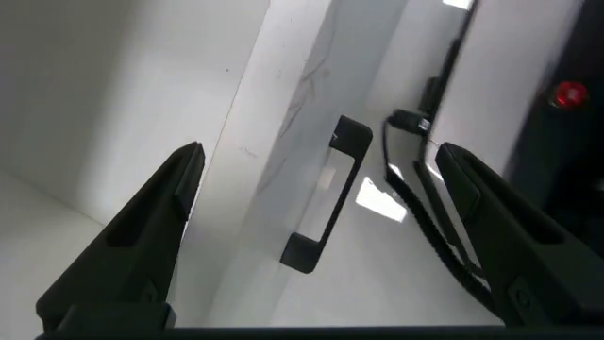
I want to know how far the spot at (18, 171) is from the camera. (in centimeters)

35.9cm

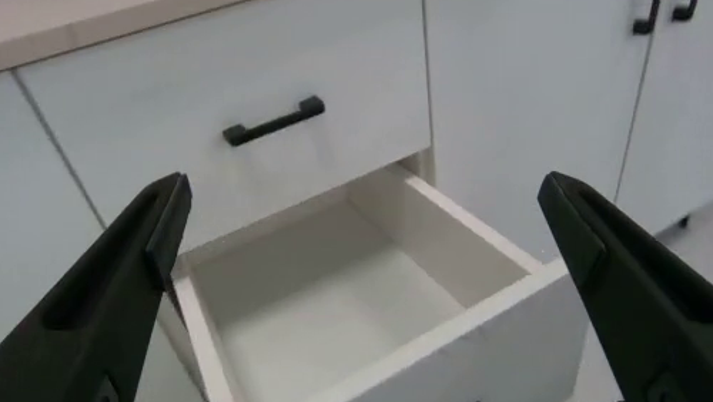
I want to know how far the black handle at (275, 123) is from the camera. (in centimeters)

46.0cm

